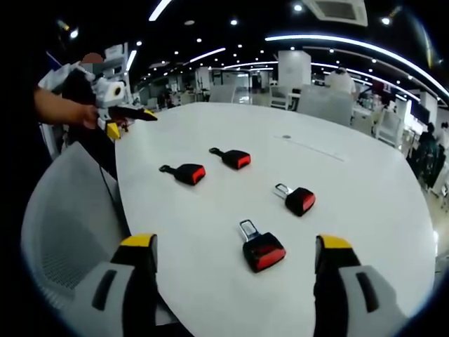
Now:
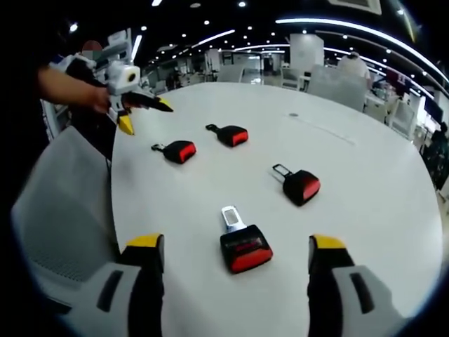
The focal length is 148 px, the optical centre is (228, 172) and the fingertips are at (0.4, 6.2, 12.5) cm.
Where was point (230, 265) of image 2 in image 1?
[253, 266]
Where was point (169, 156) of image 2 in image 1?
[180, 178]
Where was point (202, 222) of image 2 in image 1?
[221, 234]
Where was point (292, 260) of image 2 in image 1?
[300, 258]
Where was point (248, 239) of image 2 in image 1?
[265, 244]
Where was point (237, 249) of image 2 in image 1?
[259, 252]
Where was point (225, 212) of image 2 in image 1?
[242, 225]
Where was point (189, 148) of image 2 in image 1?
[200, 171]
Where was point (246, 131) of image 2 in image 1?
[249, 155]
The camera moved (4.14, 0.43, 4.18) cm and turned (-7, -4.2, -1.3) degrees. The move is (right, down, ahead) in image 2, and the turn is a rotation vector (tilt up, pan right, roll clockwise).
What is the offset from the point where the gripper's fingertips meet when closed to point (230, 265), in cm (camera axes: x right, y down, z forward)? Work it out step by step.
Match in image 1: (253, 266)
Lens distortion: too large to triangulate
Depth ≈ 13.5 cm
Right of the camera ≈ 0.2 cm
Down from the camera ≈ 9.9 cm
Offset = (right, down, depth) - fingertips = (0.2, 9.9, 13.5) - (0.4, 6.2, 12.5) = (-0.2, 3.7, 1.0) cm
Is that point where the fingertips would close? no
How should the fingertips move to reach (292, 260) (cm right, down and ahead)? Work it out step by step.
Match in image 1: (300, 258)
Lens distortion: too large to triangulate
Depth ≈ 14.2 cm
Right of the camera ≈ 7.5 cm
Down from the camera ≈ 10.4 cm
Offset = (right, down, depth) - fingertips = (7.5, 10.4, 14.2) - (0.4, 6.2, 12.5) = (7.1, 4.2, 1.7) cm
Is that point where the fingertips would close? no
